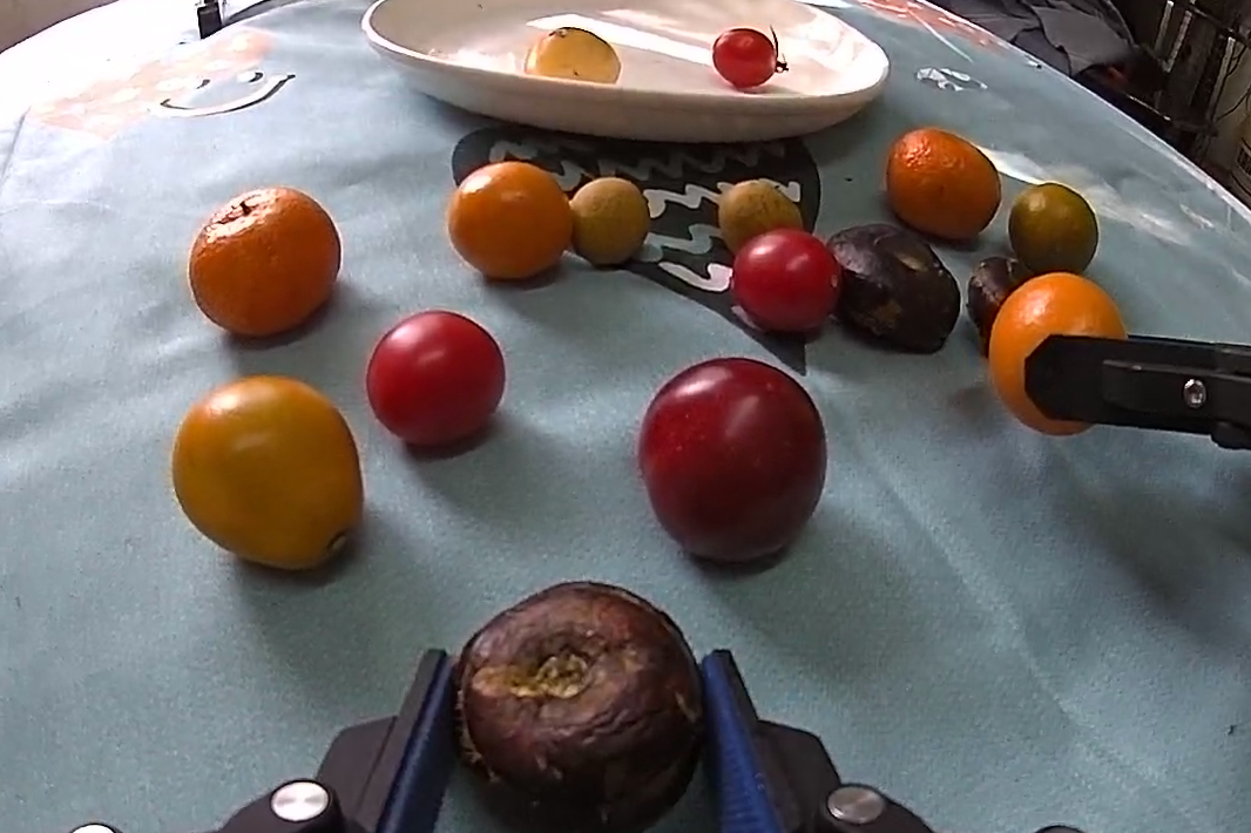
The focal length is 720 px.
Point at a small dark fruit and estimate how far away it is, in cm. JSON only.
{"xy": [577, 689], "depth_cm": 10.5}
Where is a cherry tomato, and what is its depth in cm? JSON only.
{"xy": [434, 371], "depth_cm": 14.9}
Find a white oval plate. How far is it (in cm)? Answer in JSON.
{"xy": [460, 32], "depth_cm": 33.6}
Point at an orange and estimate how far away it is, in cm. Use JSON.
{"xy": [265, 259], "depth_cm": 17.0}
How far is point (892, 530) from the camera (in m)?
0.15
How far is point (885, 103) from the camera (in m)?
0.32
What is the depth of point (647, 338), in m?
0.19
